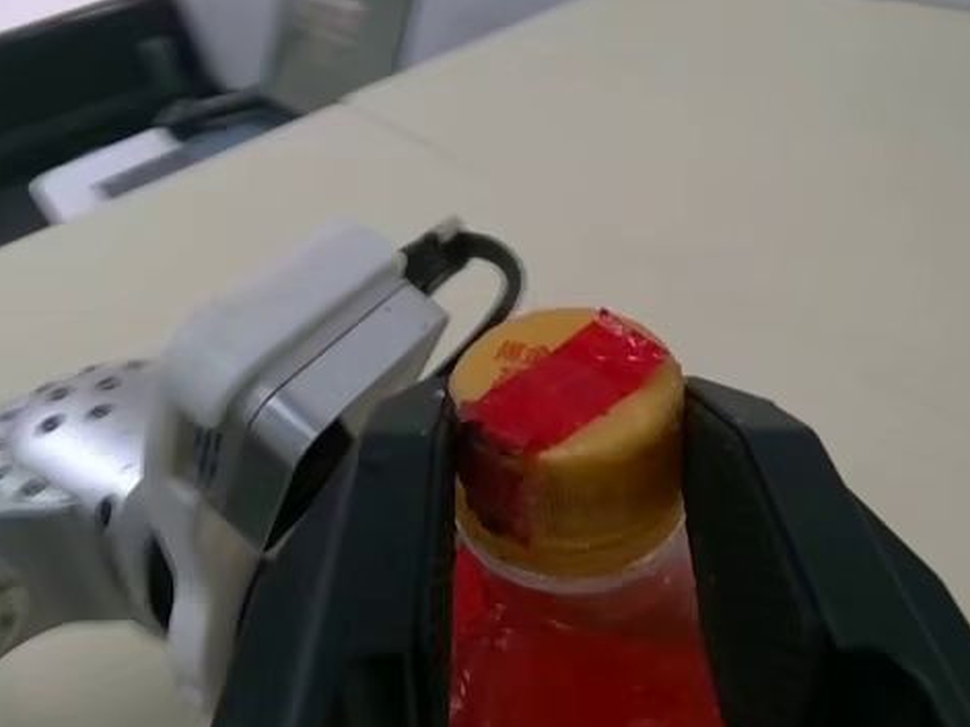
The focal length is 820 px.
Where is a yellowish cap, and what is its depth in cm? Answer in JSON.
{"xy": [579, 503], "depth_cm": 9.0}
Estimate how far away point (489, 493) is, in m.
0.09
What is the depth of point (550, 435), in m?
0.09
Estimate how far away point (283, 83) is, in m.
1.05
